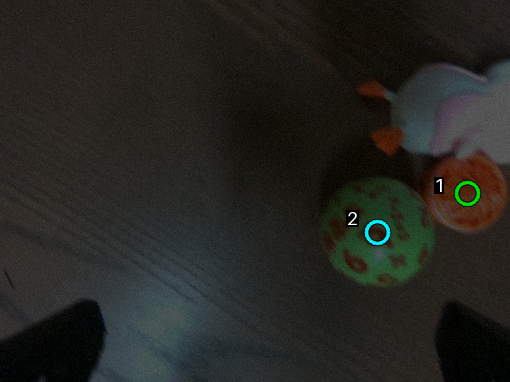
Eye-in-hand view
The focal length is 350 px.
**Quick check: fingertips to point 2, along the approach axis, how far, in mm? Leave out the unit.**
88

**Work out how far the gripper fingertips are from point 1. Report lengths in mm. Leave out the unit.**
190

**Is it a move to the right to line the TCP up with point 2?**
yep

